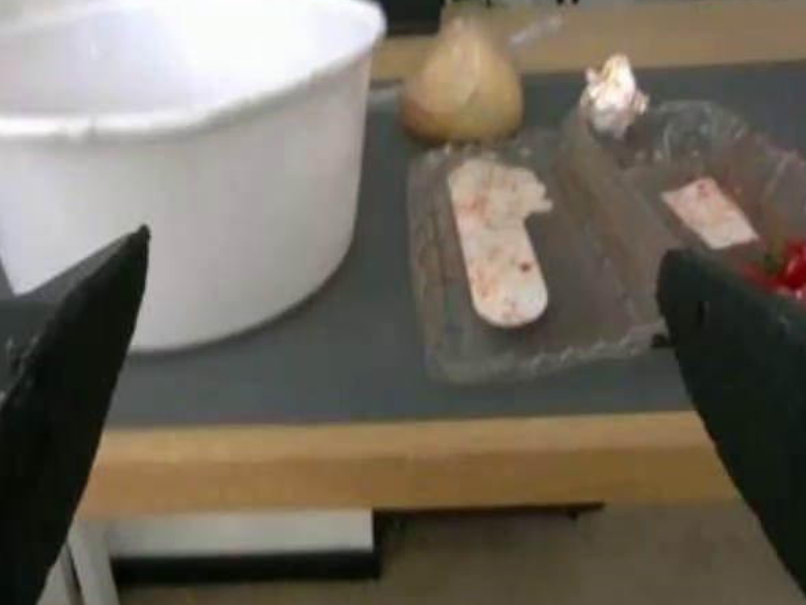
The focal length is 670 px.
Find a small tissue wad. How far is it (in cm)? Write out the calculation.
Position in the image: (612, 95)
Edges: (597, 68), (627, 128)
Apparent size = √((627 − 597)² + (128 − 68)²) = 67 px
Actual size ≈ 4.7 cm
Depth = focal length × actual size / apparent size = 670 × 4.7 / 67 = 47.0 cm
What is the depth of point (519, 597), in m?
1.16
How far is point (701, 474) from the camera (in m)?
0.26
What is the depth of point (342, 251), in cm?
35.1
